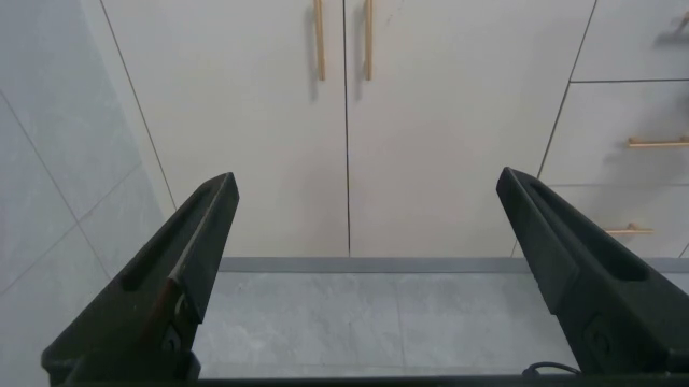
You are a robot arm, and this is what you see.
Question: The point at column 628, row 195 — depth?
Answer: 31.4 in

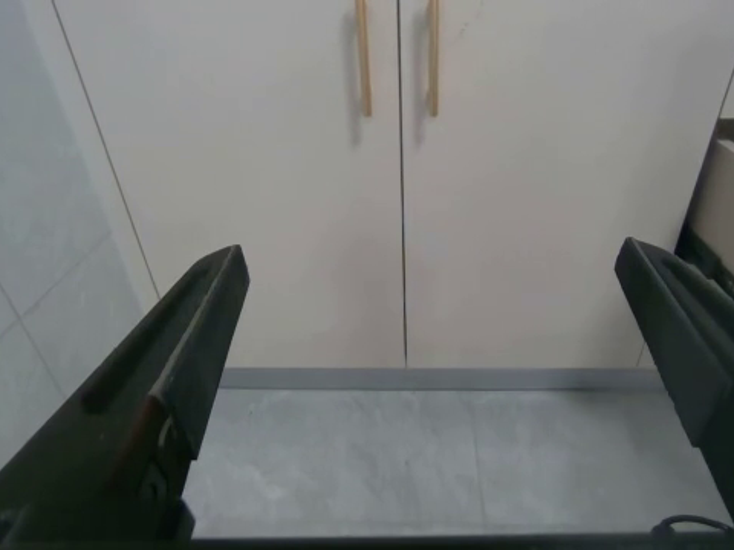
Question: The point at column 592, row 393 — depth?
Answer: 38.1 in

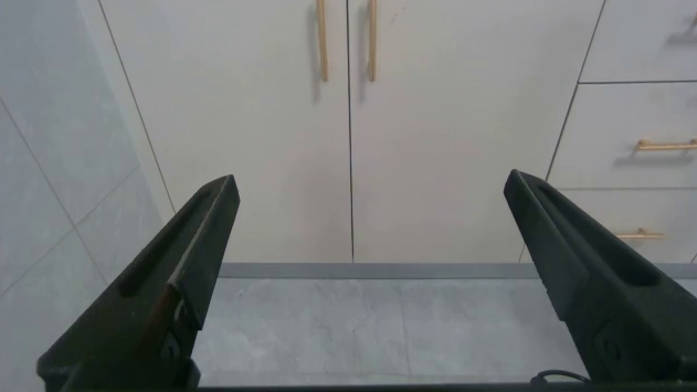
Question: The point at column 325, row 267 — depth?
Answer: 39.5 in

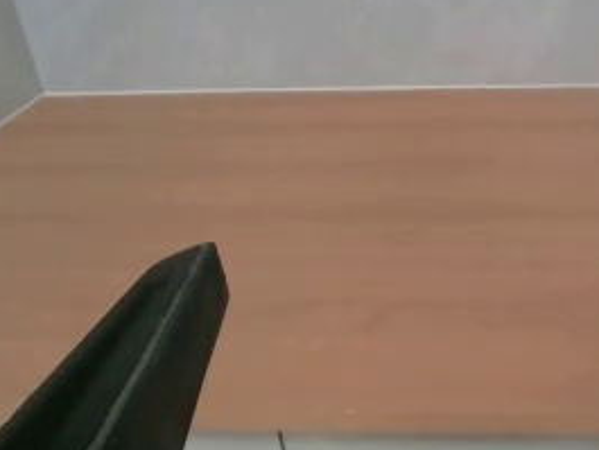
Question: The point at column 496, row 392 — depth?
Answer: 17.4 in

